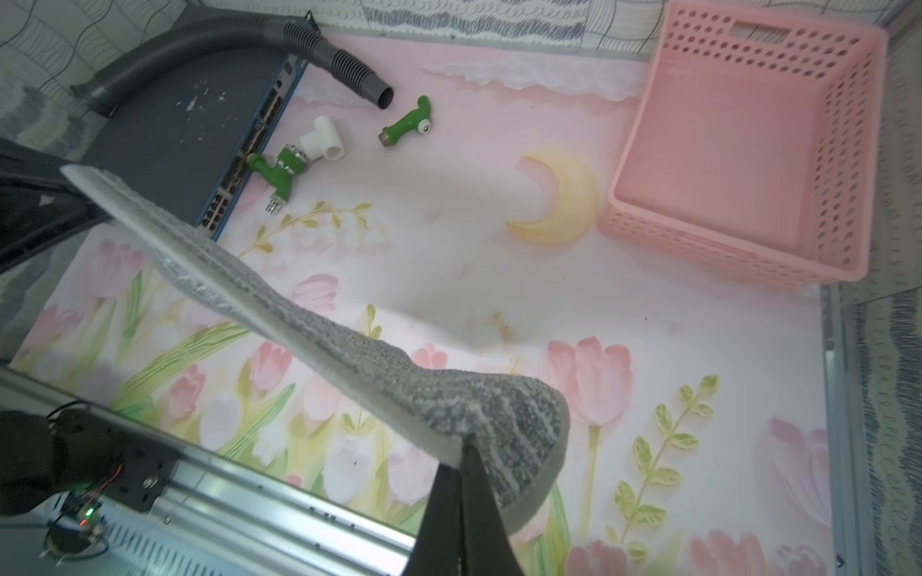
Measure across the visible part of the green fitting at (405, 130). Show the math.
Real size ≈ 9.5 cm
Edges: (387, 146), (431, 108)
Size in the image = sqrt((431 - 387)^2 + (146 - 108)^2) = 58 px
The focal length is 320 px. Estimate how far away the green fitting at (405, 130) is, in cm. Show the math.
Distance from the camera = focal length * real size / size in the image = 320 * 9.5 / 58 = 52.4 cm
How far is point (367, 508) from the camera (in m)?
0.39
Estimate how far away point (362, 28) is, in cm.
65.2
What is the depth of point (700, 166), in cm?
47.0
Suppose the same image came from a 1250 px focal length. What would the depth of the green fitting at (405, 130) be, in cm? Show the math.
Distance from the camera = focal length * real size / size in the image = 1250 * 9.5 / 58 = 204.7 cm
